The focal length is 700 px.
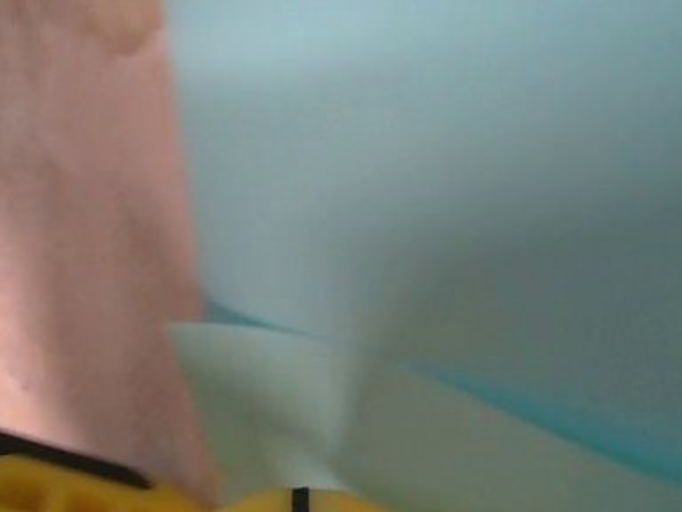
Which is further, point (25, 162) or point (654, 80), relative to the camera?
point (25, 162)

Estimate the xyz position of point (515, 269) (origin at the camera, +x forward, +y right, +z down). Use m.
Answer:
(0.077, 0.019, 0.001)

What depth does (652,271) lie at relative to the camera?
67mm

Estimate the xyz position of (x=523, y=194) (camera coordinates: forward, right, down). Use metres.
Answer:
(0.075, 0.019, -0.006)

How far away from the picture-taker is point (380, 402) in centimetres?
9.4

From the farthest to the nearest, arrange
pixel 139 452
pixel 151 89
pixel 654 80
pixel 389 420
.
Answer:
pixel 139 452 > pixel 151 89 > pixel 389 420 > pixel 654 80

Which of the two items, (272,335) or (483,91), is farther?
(272,335)

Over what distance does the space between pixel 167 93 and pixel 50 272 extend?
0.071 m

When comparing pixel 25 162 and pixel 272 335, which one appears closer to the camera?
pixel 272 335

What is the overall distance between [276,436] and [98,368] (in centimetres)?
6.4

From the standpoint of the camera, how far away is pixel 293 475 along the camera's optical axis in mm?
110

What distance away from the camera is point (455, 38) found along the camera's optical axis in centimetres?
7.7

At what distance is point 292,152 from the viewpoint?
9.8cm

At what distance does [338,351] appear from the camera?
0.323 feet

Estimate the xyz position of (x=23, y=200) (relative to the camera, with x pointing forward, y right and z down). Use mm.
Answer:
(167, -78, -14)

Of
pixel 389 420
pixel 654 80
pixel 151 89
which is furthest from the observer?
pixel 151 89

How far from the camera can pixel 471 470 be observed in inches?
3.33

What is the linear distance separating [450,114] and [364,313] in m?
0.029

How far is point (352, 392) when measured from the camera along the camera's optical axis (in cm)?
9.8

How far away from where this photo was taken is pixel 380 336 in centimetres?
9.2

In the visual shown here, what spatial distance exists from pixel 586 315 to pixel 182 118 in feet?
0.237
